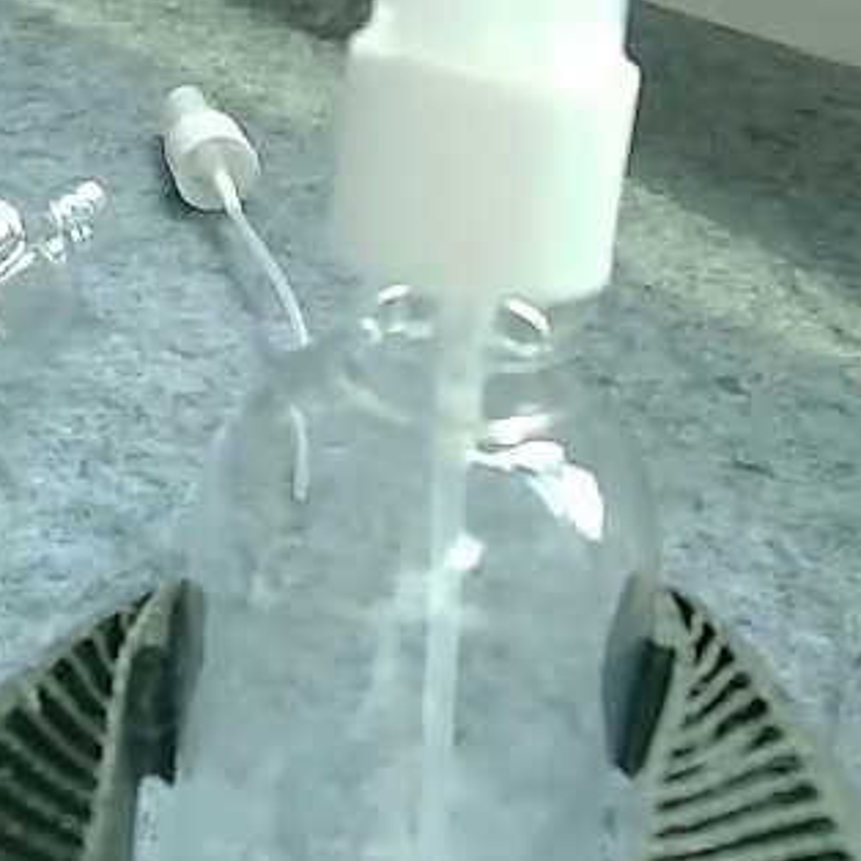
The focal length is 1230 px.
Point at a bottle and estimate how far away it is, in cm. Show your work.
Position in the image: (374, 854)
Edge pixels: (184, 651), (627, 684)
Size in the image = √((627 − 184)² + (684 − 651)²) = 444 px
Actual size ≈ 3.8 cm
Distance from the camera = focal length × actual size ÷ size in the image = 1230 × 3.8 ÷ 444 = 10.5 cm
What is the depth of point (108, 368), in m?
0.290
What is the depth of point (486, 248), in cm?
9.0
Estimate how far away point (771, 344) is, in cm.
32.0
